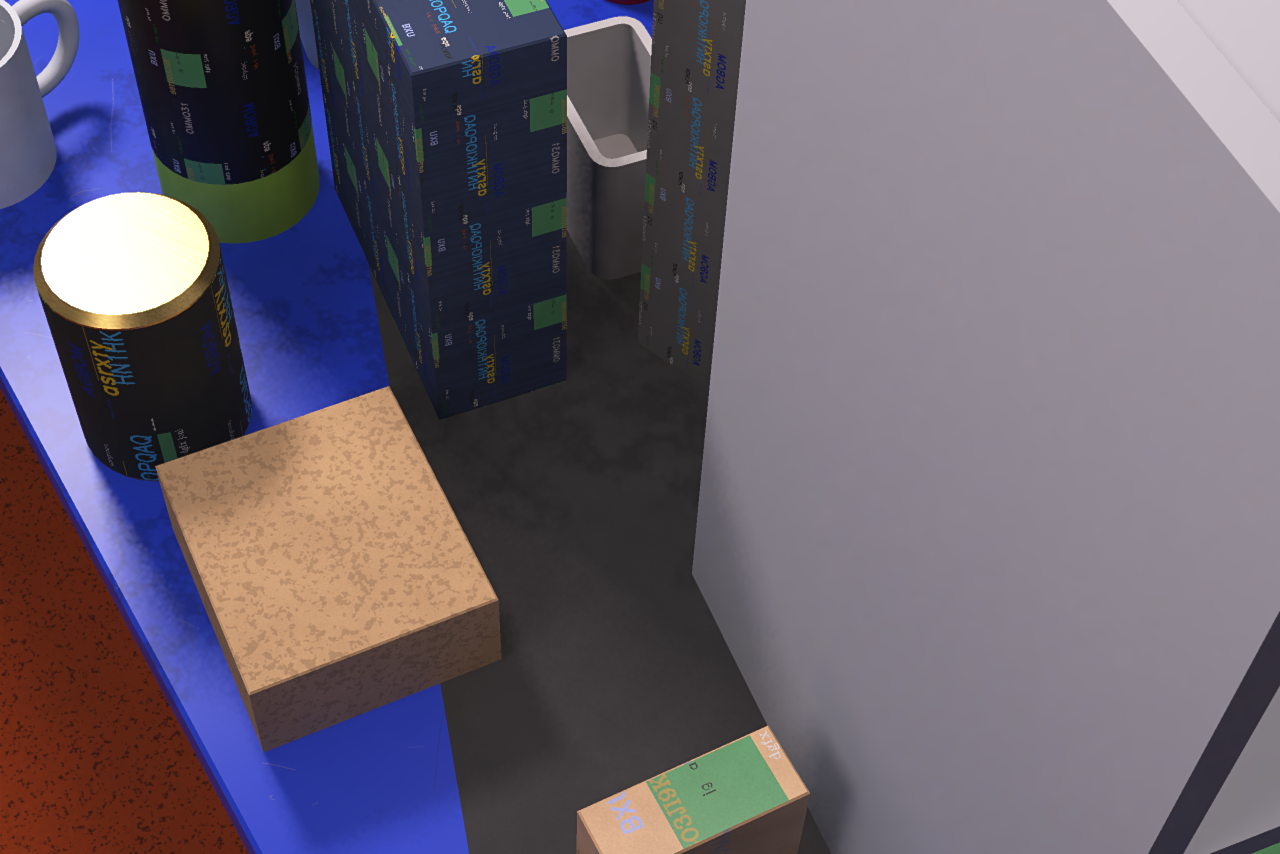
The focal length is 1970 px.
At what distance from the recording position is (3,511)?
1.713m

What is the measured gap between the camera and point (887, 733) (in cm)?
65.8

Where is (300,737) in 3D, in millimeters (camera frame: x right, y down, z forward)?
(-135, 123, 783)

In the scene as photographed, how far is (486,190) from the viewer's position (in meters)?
0.780

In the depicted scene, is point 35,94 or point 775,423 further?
point 35,94

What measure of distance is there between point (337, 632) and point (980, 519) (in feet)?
1.021

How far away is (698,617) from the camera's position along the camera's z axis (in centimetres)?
82.4

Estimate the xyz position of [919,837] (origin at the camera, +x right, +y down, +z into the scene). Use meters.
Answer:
(0.093, 0.137, 0.658)

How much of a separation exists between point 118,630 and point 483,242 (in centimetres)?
95.2

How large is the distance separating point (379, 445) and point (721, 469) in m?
0.152

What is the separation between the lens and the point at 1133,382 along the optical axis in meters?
0.435

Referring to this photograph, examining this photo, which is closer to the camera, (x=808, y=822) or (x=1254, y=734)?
(x=1254, y=734)

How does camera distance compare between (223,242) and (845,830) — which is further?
(223,242)

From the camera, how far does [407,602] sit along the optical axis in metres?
0.769

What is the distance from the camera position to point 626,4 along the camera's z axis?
1.054 metres

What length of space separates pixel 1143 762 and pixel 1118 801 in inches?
0.94

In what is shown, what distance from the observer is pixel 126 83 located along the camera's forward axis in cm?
100.8
